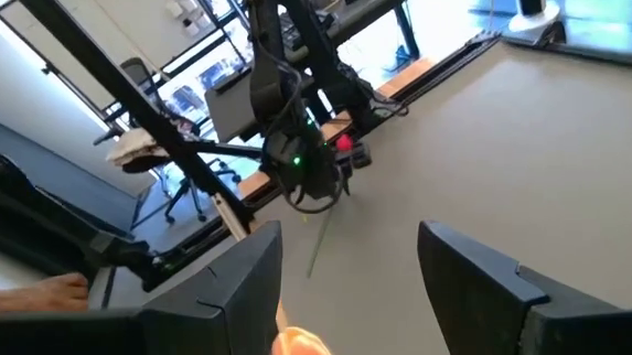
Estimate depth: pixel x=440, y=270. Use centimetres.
9.0
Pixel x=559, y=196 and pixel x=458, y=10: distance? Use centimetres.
320.0
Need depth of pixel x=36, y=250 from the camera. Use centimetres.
280.5
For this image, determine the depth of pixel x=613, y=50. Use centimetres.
62.1
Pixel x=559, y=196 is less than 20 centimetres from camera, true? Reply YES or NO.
NO
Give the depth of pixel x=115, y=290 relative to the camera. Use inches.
109.3
